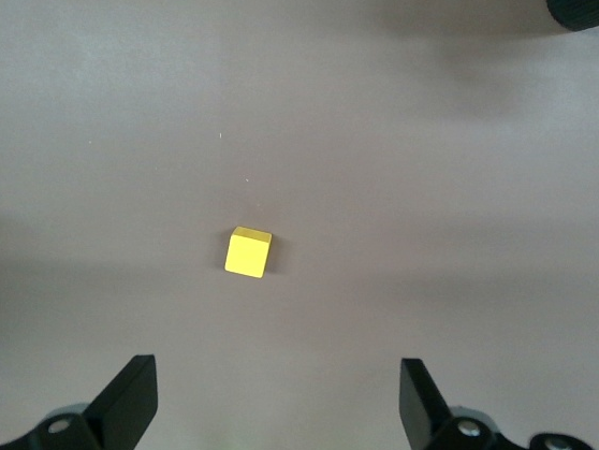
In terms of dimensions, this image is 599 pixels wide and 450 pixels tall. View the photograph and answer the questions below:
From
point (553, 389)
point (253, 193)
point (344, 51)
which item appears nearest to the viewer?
point (344, 51)

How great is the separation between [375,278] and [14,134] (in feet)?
1.724

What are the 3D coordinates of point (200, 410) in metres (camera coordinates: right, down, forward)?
(-0.153, 0.287, 0.648)

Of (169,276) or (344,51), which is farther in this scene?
(169,276)

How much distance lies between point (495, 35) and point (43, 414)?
85.0 cm

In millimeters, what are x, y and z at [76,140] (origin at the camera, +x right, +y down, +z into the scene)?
(-296, -113, 553)

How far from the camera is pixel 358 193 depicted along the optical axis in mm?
565

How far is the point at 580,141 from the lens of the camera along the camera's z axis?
54.2 centimetres

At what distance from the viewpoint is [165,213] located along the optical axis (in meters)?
0.575

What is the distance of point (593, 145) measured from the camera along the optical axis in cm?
54.3

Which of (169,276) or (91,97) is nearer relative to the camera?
(91,97)

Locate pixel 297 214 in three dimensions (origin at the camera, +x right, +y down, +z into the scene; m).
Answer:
(-0.002, -0.015, 0.573)

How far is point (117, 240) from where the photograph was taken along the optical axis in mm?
585

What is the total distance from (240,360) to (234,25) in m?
0.466

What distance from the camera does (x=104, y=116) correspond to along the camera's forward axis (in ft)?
1.790

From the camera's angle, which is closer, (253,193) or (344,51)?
(344,51)

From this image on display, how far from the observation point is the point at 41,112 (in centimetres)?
54.6

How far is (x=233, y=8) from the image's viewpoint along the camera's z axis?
0.512m

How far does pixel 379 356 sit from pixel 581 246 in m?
0.329

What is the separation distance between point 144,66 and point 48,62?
0.401 ft

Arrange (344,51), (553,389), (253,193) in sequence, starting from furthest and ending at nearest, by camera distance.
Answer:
(553,389) > (253,193) > (344,51)

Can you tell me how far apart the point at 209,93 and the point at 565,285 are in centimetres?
56.6

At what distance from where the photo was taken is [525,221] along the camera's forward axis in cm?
56.9
